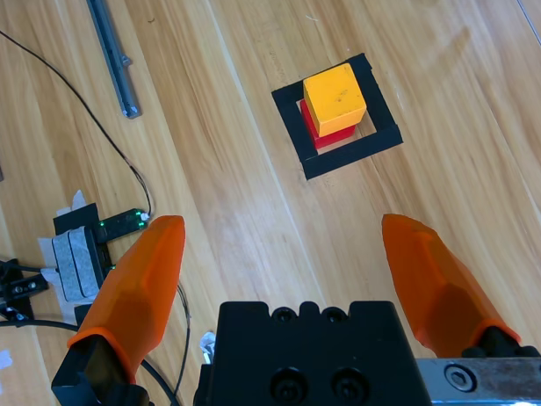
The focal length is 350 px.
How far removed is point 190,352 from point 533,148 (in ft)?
1.286

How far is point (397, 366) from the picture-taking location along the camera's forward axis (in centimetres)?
6.7

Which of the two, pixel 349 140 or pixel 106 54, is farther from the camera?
pixel 106 54

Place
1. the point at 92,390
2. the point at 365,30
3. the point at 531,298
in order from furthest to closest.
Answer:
the point at 365,30
the point at 531,298
the point at 92,390

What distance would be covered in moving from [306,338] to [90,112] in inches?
16.07

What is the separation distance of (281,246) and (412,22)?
0.264m

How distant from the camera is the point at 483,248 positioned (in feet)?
1.054

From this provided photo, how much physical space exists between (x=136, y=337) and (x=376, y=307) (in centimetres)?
6.5

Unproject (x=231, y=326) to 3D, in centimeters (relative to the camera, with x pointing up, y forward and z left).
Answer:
(-2.7, 7.6, 0.9)

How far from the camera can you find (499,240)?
0.320m

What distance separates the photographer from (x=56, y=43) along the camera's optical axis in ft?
1.343

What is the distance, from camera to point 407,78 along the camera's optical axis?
34.6cm

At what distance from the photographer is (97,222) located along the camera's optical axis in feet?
1.239

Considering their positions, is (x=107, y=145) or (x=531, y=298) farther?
(x=107, y=145)

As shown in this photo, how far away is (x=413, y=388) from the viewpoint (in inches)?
2.46

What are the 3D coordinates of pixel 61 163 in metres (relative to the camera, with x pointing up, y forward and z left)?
(0.045, 0.394, 0.242)

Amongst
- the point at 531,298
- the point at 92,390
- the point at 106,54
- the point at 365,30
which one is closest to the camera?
the point at 92,390

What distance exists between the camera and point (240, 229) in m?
0.357

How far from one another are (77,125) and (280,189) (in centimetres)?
24.8

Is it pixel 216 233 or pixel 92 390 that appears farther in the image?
pixel 216 233

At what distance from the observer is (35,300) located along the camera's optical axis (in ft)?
1.260

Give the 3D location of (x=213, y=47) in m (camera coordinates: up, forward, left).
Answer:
(0.171, 0.379, 0.062)

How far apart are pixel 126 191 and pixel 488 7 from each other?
0.419 m
